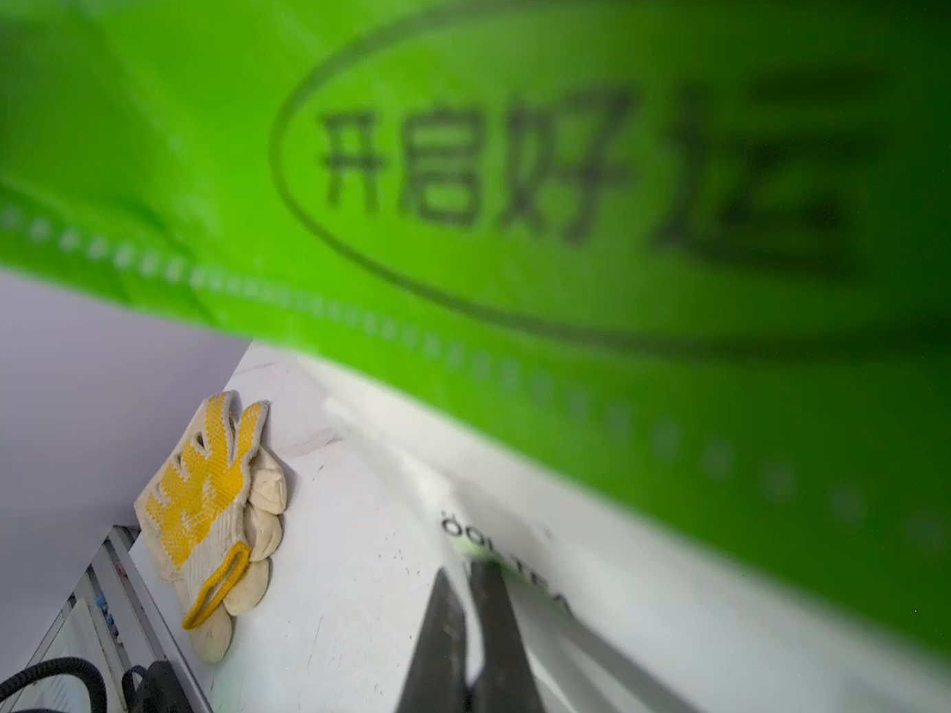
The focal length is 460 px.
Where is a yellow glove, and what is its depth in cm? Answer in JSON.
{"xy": [191, 502], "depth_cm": 43.2}
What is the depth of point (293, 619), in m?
0.327
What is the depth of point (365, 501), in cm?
34.1
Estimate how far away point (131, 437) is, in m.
0.519
